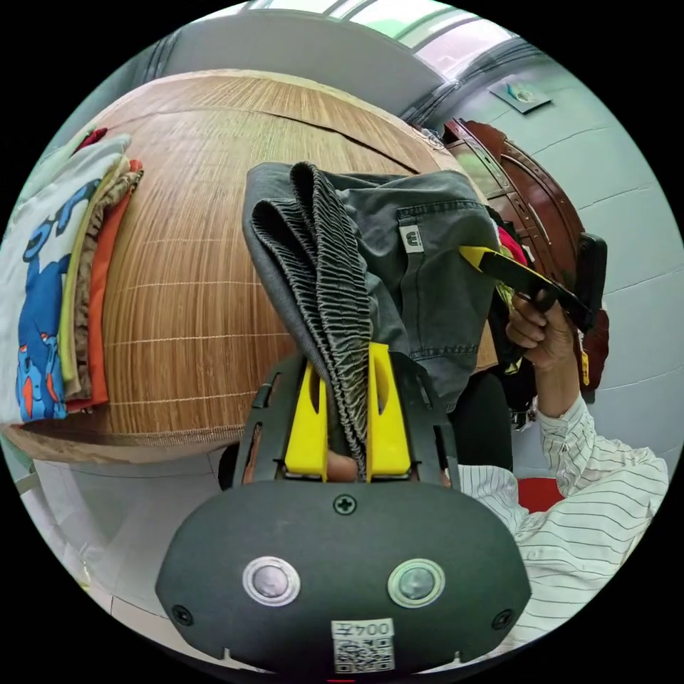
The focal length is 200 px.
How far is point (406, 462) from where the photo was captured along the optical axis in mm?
63

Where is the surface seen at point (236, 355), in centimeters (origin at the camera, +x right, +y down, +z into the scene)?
(-14.1, 0.9, 24.2)

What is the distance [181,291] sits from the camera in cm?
21.5

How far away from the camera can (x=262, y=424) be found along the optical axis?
74 millimetres

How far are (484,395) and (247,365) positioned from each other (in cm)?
68.1

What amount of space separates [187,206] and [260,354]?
0.960ft

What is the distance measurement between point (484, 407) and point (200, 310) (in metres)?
0.754

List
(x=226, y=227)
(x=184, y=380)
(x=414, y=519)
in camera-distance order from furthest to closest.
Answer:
1. (x=226, y=227)
2. (x=184, y=380)
3. (x=414, y=519)

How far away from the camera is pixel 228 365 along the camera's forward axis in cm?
23.5

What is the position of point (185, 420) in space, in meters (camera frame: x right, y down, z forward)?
(-0.195, 0.089, 0.193)

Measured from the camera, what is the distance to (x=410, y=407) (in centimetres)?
8.2

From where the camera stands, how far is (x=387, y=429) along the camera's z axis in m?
0.074

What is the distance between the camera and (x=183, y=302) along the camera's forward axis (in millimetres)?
215

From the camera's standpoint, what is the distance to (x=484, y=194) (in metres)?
1.021

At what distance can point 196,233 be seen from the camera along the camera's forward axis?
232 millimetres

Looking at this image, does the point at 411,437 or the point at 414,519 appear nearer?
the point at 414,519

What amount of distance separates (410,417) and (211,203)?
41.5 cm

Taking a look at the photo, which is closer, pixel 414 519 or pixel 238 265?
pixel 414 519

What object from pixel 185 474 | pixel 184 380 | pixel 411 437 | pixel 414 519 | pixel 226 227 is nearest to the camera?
pixel 414 519

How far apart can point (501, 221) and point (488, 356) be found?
2.781 ft

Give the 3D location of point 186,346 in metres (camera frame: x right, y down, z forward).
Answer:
(-0.201, -0.002, 0.211)

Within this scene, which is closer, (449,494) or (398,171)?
(449,494)
